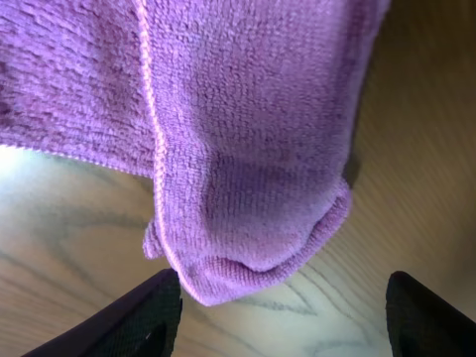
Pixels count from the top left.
Measure the gap from the fingertips to the purple cloth seen at (191, 93). No need to be exact. Use a full sentence.
The purple cloth seen at (191, 93) sits 82 millimetres from the gripper's fingertips.
